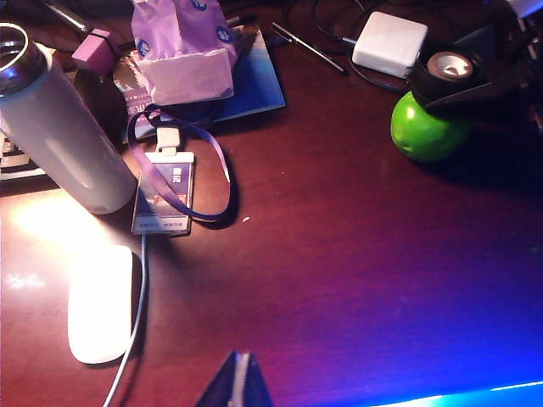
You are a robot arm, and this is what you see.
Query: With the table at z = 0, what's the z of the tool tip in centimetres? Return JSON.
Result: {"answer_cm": 27.6}
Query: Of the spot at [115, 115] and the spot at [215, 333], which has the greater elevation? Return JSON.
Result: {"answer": "spot at [115, 115]"}
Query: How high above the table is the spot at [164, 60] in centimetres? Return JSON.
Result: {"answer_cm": 8.8}
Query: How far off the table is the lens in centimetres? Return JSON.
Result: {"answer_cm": 37.7}
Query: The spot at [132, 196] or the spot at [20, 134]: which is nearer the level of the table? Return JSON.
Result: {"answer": "spot at [132, 196]"}
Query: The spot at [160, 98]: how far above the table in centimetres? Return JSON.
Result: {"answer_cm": 4.1}
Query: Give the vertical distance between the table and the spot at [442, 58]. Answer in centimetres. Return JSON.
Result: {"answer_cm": 10.8}
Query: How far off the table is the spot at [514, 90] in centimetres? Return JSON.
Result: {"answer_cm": 13.6}
